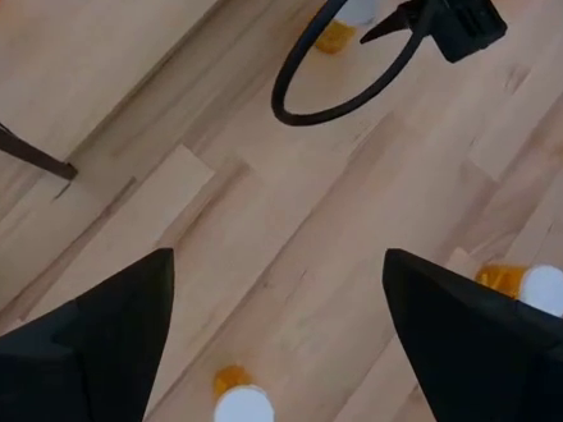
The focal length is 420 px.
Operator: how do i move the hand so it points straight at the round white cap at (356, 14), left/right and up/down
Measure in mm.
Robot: right: 81 millimetres, then up: 83 millimetres
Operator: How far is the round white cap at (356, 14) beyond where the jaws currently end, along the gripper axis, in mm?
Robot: 285 millimetres
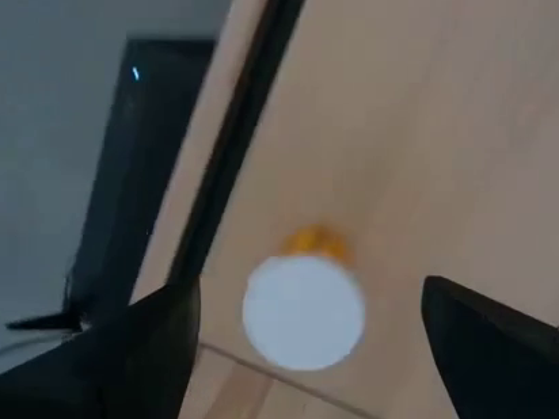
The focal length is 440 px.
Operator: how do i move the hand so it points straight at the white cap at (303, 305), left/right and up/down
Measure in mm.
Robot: left: 2 millimetres, then down: 28 millimetres
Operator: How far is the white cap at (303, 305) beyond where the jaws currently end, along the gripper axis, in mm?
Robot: 44 millimetres
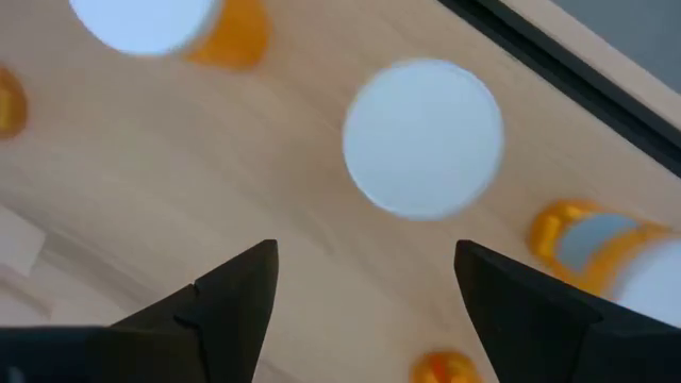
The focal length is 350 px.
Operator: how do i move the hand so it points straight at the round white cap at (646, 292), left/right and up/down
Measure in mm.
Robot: right: 87 millimetres, then down: 11 millimetres
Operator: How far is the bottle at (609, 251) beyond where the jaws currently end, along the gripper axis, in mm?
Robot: 9 millimetres
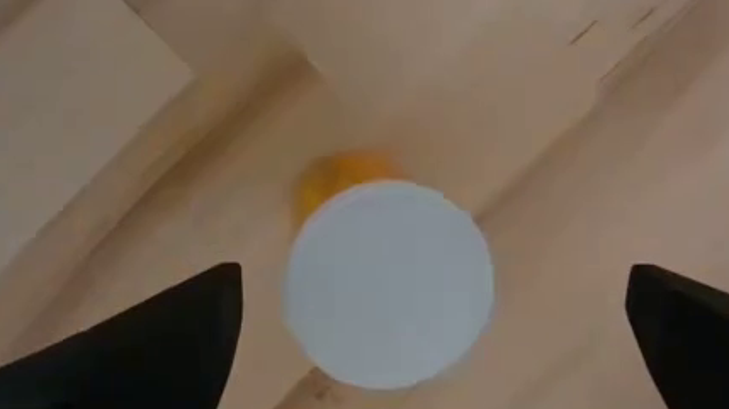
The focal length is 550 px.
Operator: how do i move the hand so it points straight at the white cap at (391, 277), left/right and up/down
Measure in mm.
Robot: left: 10 millimetres, then up: 1 millimetre
